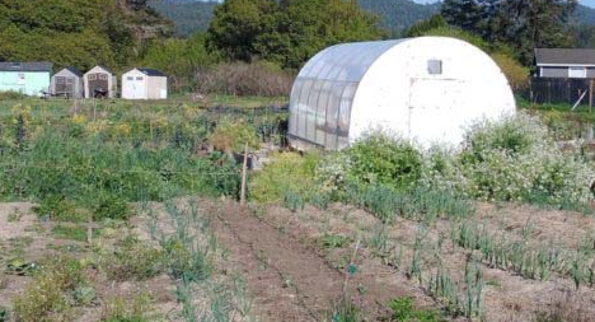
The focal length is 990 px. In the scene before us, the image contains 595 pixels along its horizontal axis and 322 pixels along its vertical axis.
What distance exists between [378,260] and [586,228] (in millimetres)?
3746

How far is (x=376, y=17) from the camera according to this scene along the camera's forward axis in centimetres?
7137

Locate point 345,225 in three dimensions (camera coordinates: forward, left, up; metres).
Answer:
(13.24, -0.64, -0.87)

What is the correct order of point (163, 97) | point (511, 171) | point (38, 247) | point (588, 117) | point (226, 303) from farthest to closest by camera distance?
point (163, 97), point (588, 117), point (511, 171), point (38, 247), point (226, 303)

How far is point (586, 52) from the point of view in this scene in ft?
201

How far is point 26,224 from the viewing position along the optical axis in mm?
13525

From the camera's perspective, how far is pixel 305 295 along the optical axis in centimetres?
907

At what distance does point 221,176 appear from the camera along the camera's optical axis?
17.8 meters

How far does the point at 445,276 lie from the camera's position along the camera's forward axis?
926 centimetres

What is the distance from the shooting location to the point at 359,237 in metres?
12.1

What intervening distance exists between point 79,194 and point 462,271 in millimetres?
7371

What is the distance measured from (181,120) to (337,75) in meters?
6.45

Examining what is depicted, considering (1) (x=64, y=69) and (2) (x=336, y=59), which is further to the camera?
(1) (x=64, y=69)

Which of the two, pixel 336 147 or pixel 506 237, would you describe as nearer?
pixel 506 237

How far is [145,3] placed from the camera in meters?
70.4

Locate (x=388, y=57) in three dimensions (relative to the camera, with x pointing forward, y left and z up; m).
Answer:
(19.61, -1.81, 2.05)

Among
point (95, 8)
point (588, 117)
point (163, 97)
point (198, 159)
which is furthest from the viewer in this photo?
point (95, 8)

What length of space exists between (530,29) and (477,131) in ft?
147

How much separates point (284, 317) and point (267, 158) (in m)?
11.4

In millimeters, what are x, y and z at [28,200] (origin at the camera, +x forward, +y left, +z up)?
(15804, 4227, -616)

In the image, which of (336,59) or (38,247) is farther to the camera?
(336,59)

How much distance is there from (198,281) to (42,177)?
23.9 feet

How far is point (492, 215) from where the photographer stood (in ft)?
46.7
